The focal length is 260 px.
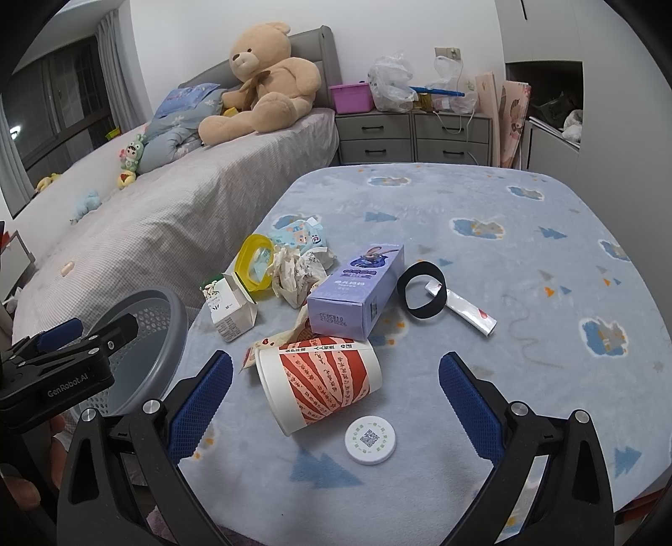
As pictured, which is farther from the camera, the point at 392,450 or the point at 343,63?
the point at 343,63

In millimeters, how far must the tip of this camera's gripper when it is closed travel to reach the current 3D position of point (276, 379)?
54

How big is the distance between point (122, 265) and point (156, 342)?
0.180m

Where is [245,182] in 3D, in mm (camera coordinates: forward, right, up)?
(742, -289, 315)

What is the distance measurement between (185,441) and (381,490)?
0.151m

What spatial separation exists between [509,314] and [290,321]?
23.8 centimetres

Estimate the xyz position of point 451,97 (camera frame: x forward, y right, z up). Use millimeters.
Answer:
(1065, 646, 1034)

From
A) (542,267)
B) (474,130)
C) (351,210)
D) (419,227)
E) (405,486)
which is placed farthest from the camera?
(474,130)

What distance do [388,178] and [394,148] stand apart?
3.516 ft

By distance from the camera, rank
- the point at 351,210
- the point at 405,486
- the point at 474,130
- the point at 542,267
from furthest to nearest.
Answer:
1. the point at 474,130
2. the point at 351,210
3. the point at 542,267
4. the point at 405,486

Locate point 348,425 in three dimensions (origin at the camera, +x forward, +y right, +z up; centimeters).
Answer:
(18.6, 1.0, -11.6)

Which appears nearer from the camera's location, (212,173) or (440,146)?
(212,173)

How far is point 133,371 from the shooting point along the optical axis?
0.369 m

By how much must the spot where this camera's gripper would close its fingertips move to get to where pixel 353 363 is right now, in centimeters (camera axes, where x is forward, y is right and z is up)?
(4.2, 1.0, -2.0)

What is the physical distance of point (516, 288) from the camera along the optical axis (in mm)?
248

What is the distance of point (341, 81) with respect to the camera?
4.671ft

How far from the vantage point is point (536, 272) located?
10.12 inches

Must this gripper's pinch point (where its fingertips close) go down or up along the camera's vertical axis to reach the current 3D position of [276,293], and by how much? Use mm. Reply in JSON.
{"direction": "up", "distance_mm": 23}

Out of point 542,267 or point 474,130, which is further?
point 474,130

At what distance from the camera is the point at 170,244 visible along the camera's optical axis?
512 mm

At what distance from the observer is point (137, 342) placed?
1.247 feet

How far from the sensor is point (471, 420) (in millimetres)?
76

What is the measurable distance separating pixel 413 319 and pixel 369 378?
0.098m

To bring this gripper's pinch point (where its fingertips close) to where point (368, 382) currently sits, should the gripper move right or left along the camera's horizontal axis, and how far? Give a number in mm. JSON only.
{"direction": "right", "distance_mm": 21}

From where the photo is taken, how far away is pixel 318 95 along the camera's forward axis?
130.5 cm

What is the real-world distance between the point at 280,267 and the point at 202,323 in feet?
0.416

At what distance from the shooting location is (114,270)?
0.382 meters
